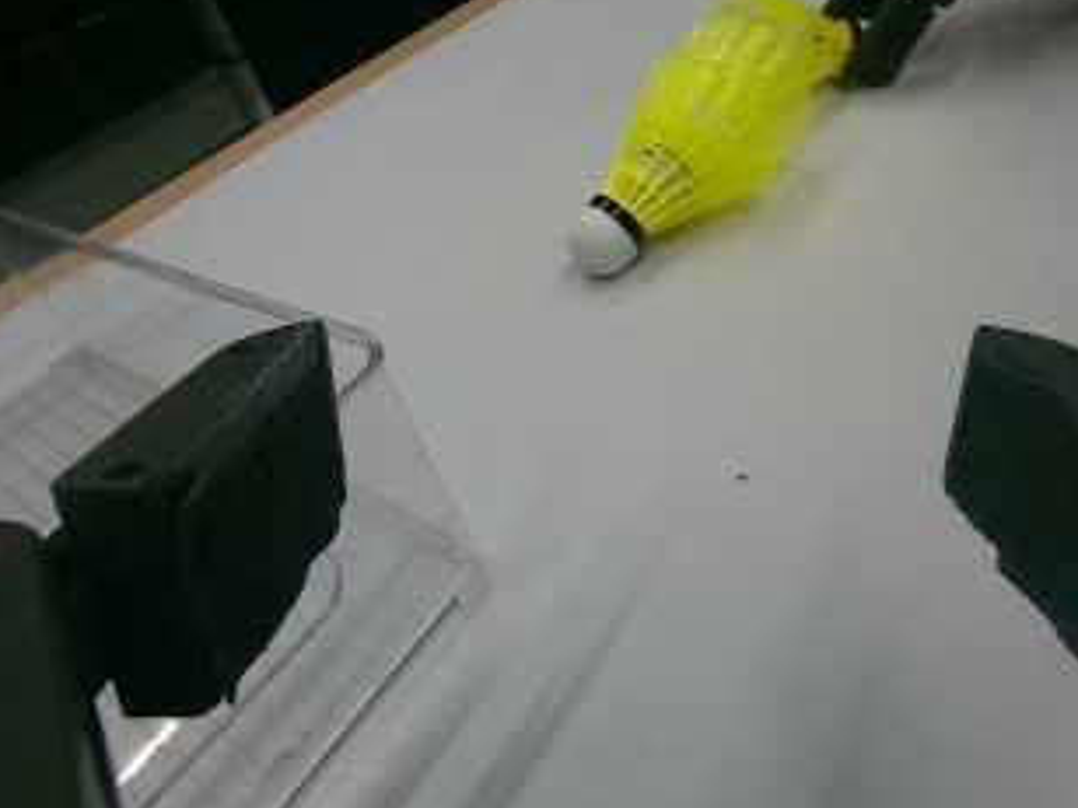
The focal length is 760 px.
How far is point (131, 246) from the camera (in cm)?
41.4
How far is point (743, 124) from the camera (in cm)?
28.7
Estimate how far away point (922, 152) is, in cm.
31.3
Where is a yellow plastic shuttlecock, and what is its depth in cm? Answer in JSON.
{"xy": [722, 120], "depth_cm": 28.5}
